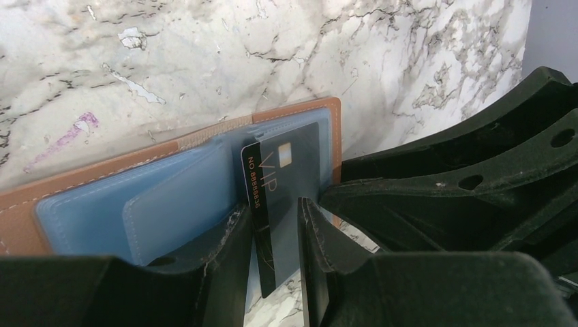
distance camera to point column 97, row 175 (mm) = 104
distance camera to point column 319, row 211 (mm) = 120
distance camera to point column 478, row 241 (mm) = 135
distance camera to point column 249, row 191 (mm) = 133
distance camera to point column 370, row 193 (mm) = 151
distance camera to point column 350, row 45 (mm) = 180
